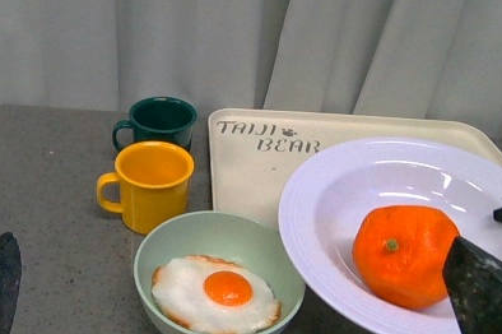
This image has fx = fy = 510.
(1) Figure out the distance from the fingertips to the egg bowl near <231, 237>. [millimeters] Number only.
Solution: 364
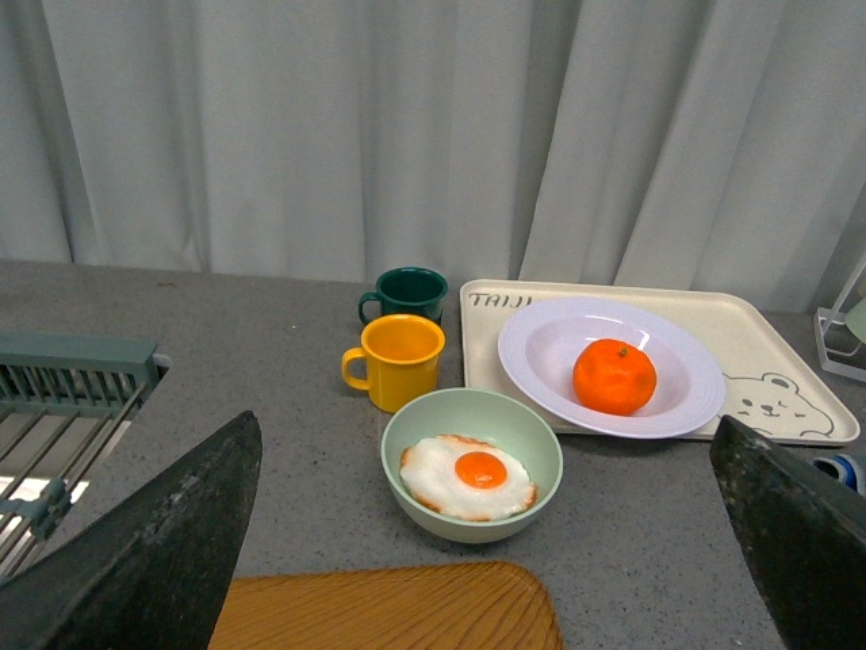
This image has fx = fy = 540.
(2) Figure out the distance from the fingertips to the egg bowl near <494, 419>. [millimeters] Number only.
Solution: 365
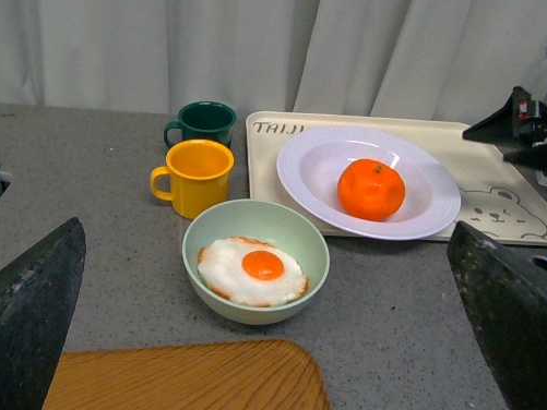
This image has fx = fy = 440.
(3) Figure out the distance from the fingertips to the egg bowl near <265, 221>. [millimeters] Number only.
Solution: 365
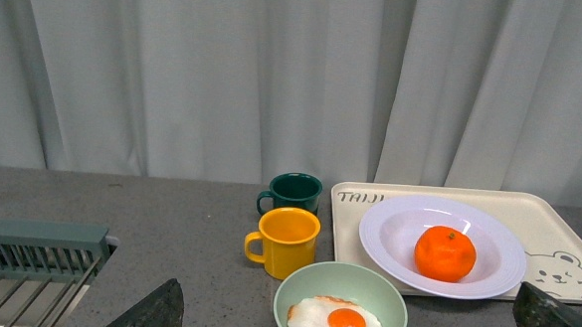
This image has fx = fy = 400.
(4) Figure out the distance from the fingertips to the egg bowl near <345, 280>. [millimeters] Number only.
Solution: 365
